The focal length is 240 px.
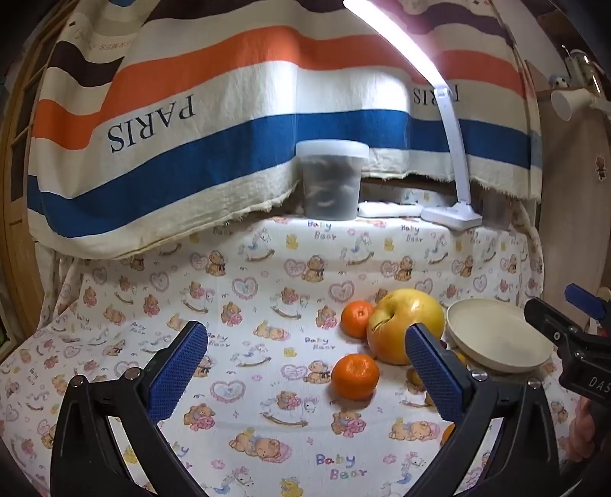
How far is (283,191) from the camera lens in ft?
0.971

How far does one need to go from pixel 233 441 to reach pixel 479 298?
0.423 meters

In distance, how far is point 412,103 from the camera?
12.94 inches

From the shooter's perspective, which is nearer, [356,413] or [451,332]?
[356,413]

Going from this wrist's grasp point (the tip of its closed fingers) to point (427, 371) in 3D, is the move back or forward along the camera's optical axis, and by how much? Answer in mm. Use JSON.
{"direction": "back", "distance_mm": 53}

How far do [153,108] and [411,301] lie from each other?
37.9 cm

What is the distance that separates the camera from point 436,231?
1.026 feet

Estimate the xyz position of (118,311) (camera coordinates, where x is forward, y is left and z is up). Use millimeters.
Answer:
(282, 297, -90)

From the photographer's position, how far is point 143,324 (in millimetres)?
281

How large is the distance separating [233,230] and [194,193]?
0.072 metres

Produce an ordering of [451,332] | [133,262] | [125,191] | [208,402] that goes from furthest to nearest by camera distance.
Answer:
[133,262], [451,332], [125,191], [208,402]

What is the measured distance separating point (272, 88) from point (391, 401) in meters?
0.368

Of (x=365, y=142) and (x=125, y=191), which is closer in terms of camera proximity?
(x=125, y=191)

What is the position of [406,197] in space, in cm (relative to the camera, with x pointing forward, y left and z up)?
(40.9, -19.6, 11.0)

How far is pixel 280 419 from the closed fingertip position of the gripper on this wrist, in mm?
118

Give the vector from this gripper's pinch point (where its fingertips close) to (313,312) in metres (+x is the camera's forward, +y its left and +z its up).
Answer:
(0.189, -0.014, -0.044)

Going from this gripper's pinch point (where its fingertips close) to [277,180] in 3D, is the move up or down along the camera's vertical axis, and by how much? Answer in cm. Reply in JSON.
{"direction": "up", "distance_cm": 12.8}

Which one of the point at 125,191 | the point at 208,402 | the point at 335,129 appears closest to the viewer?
the point at 208,402

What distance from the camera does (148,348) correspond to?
23.6cm

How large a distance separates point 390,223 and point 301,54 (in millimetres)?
287

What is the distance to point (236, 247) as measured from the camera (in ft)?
0.963

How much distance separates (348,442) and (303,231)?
241mm

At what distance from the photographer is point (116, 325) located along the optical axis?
26.8cm

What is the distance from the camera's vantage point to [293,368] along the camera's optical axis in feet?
0.777

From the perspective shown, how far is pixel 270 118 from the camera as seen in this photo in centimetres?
24.1

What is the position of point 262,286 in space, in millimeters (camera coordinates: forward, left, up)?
(313, 56, -42)

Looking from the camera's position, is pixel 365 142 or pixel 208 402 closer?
pixel 208 402
